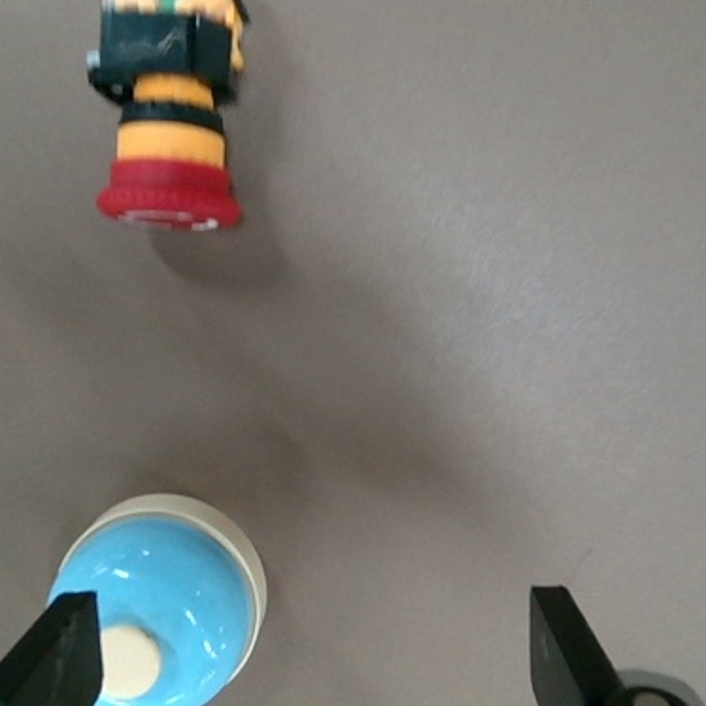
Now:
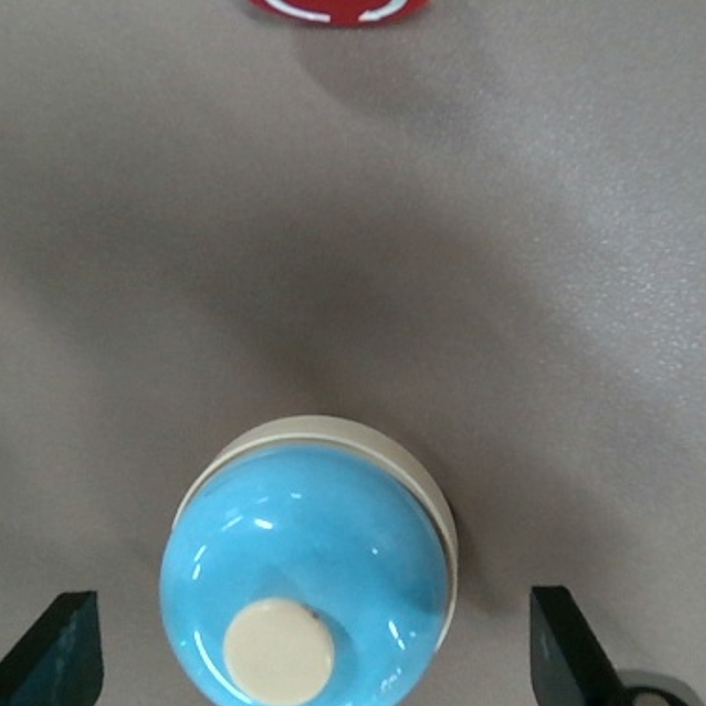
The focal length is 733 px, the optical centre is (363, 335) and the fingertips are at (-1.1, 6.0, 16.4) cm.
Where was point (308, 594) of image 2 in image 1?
[145, 622]
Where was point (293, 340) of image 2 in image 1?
[148, 439]
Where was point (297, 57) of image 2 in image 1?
[151, 247]
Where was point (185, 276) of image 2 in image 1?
[69, 395]
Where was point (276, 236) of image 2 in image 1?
[135, 367]
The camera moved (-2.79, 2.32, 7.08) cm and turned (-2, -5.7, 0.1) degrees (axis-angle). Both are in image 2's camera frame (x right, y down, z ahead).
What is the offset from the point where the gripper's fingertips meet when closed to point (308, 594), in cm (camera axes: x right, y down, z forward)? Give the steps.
Same point in image 1: (145, 622)
Lens distortion: small
Corrected for the turn = (145, 622) rotated by (2, 5.7, -0.1) degrees = (225, 587)
Shift in x = 225 − 308 = -83 px
Pixels from centre = 225 − 363 = -138 px
Depth = (focal length × move right − pixels from centre × move ahead) / shift = (733 × (-2.79) − (-138) × 7.08) / (-83) = (-2045.07 − (-977.04)) / (-83) = -1068.03 / (-83) = 12.9 cm
Right of the camera = (x − centre x) × depth / focal length = (308 − 363) × 12.9 / 733 = -1.0 cm
Down from the camera = (y − centre y) × depth / focal length = (594 − 335) × 12.9 / 733 = 4.6 cm
From the fingertips = (right, down, depth) − fingertips = (-1.0, 4.6, 12.9) − (-1.1, 6.0, 16.4) = (0.1, -1.4, -3.5) cm
Between the fingers? maybe
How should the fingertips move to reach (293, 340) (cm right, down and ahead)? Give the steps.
Same point in image 1: (148, 439)
Lens distortion: small
Corrected for the turn = (148, 439) rotated by (2, 5.7, -0.1) degrees = (226, 411)
Shift in y = 411 − 340 = 71 px
Pixels from centre = 411 − 335 = 76 px
Depth = (focal length × move down − pixels from centre × move ahead) / shift = (733 × 2.32 − 76 × 7.08) / 71 = (1700.56 − 538.08) / 71 = 1162.48 / 71 = 16.4 cm
Right of the camera = (x − centre x) × depth / focal length = (293 − 363) × 16.4 / 733 = -1.6 cm
Down from the camera = (y − centre y) × depth / focal length = (340 − 335) × 16.4 / 733 = 0.1 cm
From the fingertips = (right, down, depth) − fingertips = (-1.6, 0.1, 16.4) − (-1.1, 6.0, 16.4) = (-0.5, -5.9, 0.0) cm
Between the fingers? no
